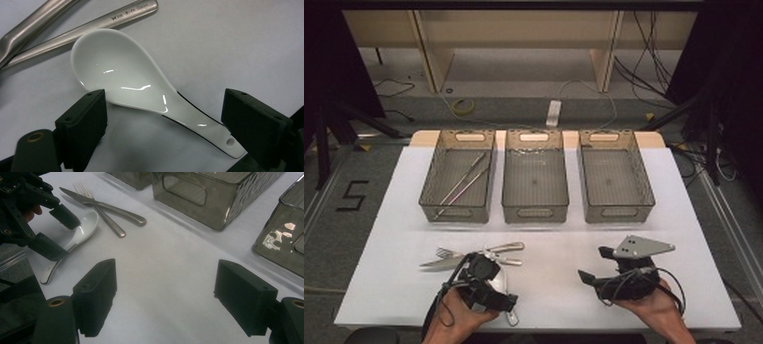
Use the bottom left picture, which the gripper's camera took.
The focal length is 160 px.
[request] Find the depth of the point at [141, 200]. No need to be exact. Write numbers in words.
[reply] Thirty-one centimetres.
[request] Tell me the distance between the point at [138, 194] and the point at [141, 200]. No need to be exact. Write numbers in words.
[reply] Two centimetres.
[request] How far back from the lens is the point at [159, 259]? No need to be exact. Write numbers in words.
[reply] Twenty-two centimetres.
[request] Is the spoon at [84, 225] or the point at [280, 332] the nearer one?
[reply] The point at [280, 332].
